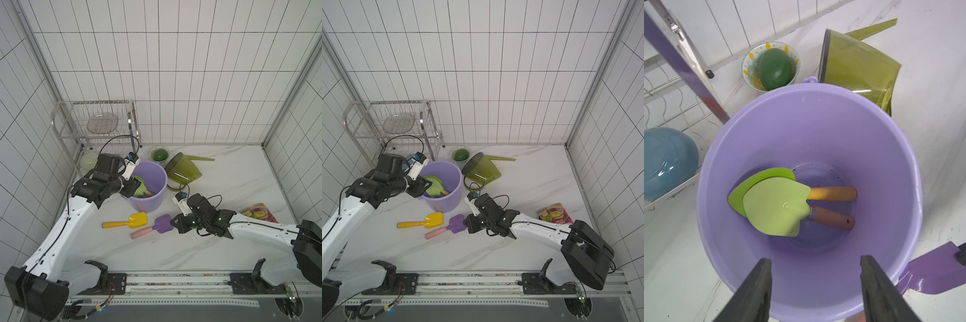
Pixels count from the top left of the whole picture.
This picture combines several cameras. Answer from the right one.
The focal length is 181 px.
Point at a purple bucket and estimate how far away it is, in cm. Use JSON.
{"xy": [821, 125], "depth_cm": 24.1}
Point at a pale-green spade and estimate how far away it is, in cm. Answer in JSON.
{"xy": [778, 207], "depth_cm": 23.7}
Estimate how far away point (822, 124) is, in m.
0.239
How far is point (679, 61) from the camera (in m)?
0.148
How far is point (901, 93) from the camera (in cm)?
40.1
